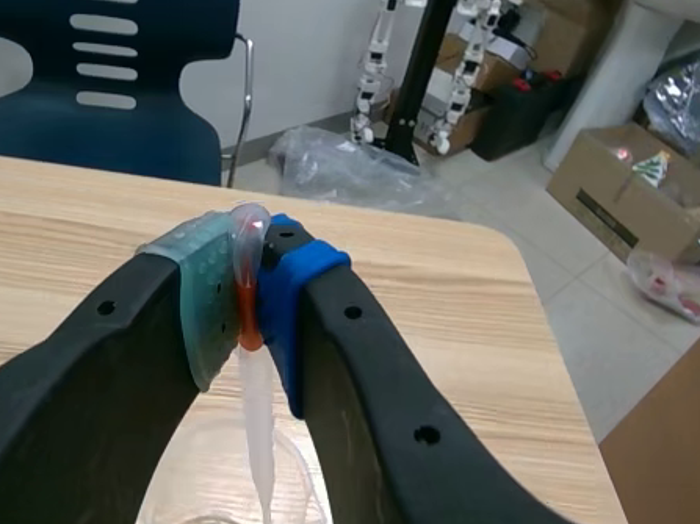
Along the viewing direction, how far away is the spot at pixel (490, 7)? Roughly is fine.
162 cm
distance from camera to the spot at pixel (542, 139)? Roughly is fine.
228 cm
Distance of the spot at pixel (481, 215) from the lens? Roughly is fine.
185 cm
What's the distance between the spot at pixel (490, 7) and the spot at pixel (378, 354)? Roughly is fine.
173 cm
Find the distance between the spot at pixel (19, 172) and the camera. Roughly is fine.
50 cm
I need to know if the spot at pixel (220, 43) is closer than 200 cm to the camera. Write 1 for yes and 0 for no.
1
